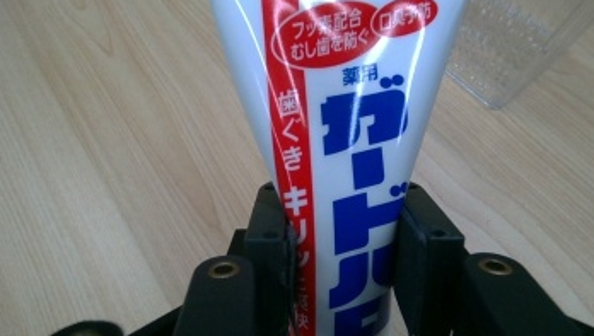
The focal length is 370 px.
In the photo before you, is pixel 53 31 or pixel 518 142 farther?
pixel 53 31

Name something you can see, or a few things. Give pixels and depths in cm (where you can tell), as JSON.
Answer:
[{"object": "clear box", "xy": [535, 34]}, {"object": "tube", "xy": [349, 104], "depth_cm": 7.1}]

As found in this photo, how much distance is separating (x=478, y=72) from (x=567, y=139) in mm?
68

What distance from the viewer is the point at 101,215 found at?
0.201 metres

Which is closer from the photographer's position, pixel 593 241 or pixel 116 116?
pixel 593 241

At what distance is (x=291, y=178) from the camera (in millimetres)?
76

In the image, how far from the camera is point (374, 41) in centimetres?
6.8

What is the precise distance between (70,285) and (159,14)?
0.182 metres

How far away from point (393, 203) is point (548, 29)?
5.35 inches

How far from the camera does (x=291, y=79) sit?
0.068 m

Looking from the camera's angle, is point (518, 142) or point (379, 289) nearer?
point (379, 289)

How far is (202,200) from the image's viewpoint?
20.4cm

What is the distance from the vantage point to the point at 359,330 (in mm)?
89

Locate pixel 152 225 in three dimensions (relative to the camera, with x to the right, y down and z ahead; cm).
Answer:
(-7.6, 3.1, 19.8)

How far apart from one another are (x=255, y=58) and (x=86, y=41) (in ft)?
0.773

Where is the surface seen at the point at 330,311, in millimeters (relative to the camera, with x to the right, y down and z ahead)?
(8, 34, 86)

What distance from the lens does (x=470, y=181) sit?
204 mm

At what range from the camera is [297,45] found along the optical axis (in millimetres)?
66
